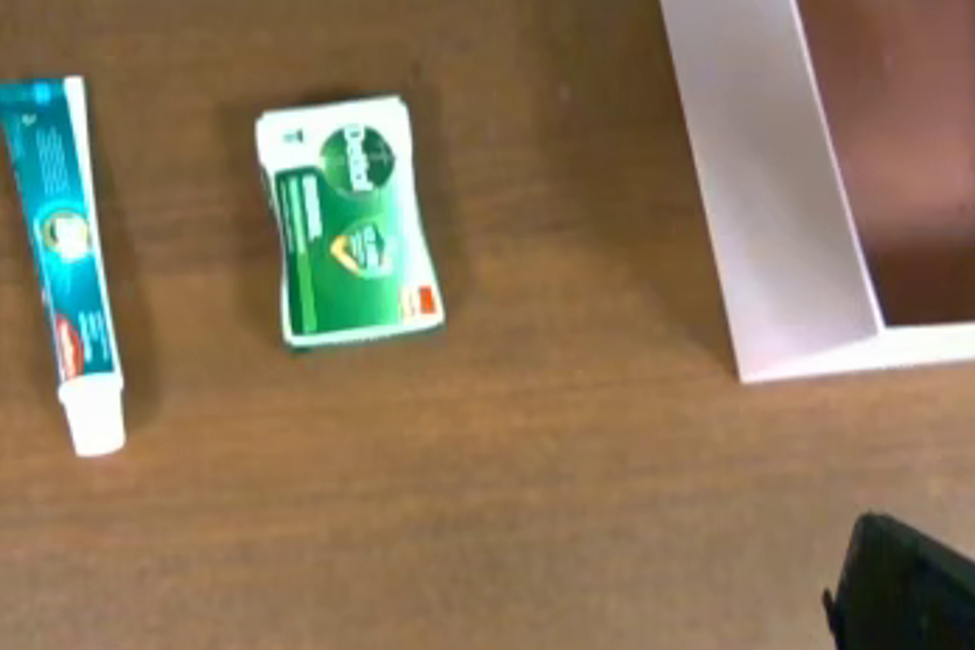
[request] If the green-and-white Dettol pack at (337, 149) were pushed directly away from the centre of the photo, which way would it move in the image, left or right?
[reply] Left
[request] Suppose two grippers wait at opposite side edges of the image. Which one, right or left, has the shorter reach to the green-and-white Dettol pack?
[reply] Left
